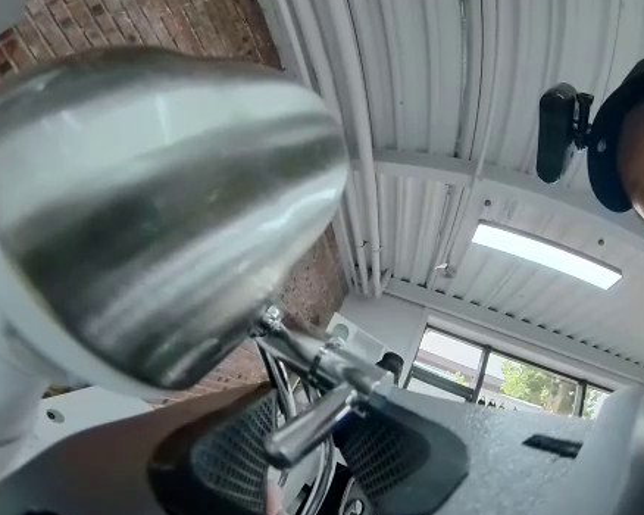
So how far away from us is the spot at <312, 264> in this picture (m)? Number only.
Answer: 2.03
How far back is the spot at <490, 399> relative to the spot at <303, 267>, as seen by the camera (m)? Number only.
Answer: 0.30
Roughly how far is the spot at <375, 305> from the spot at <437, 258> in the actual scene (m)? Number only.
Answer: 1.07
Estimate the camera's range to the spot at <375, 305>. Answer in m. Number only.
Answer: 3.01
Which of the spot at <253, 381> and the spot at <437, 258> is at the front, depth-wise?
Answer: spot at <253, 381>
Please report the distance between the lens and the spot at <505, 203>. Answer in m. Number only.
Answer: 1.48
